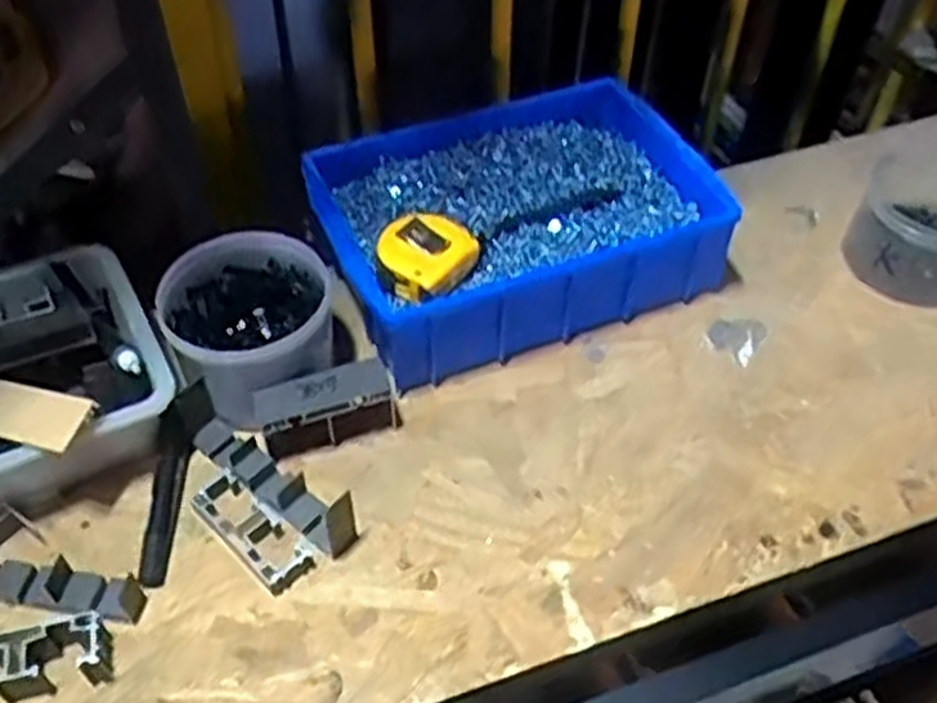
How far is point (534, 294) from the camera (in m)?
0.692
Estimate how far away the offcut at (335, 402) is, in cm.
63.5
